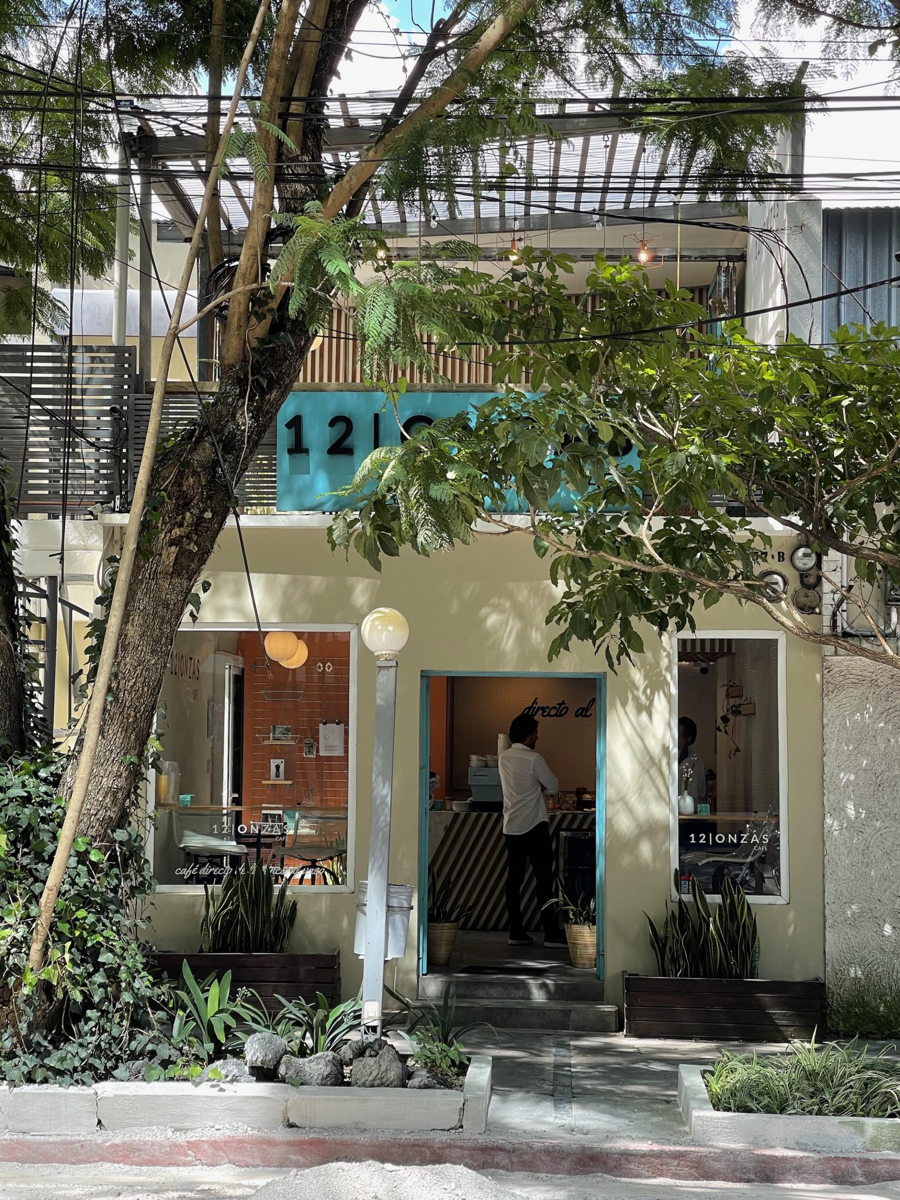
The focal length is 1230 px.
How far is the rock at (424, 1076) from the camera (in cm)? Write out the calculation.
Edge pixels: (407, 1084), (442, 1085)
Physical size ≈ 19.8 cm
Apparent size = √((442 - 407)² + (1085 - 1084)²) = 35 px
Depth = focal length · physical size / apparent size = 1230 · 19.8 / 35 = 695.8 cm
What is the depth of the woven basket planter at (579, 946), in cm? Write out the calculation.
Edge pixels: (581, 924), (581, 968)
Physical size ≈ 38.3 cm
Apparent size = 968 - 924 = 44 px
Depth = focal length · physical size / apparent size = 1230 · 38.3 / 44 = 1070.7 cm
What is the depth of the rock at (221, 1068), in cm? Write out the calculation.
Edge pixels: (195, 1080), (255, 1078)
Physical size ≈ 34.7 cm
Apparent size = √((255 - 195)² + (1080 - 1078)²) = 60 px
Depth = focal length · physical size / apparent size = 1230 · 34.7 / 60 = 711.4 cm
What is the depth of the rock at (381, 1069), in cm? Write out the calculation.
Edge pixels: (351, 1066), (404, 1066)
Physical size ≈ 29.6 cm
Apparent size = 404 - 351 = 53 px
Depth = focal length · physical size / apparent size = 1230 · 29.6 / 53 = 686.9 cm
